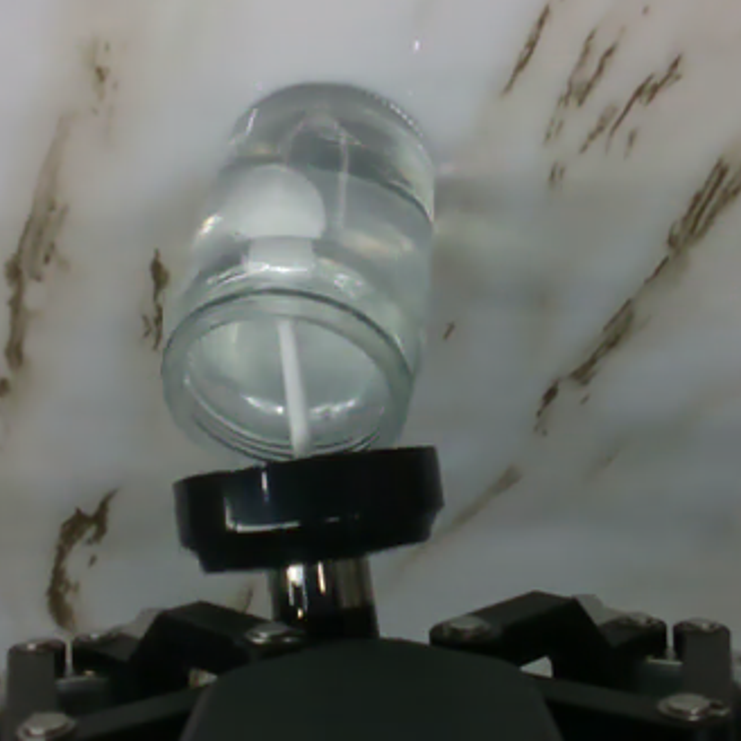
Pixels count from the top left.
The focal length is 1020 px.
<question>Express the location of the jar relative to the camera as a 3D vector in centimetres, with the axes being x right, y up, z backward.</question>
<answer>(-2.1, -0.4, -24.0)</answer>
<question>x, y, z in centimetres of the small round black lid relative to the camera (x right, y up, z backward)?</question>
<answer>(-0.9, -3.9, -21.9)</answer>
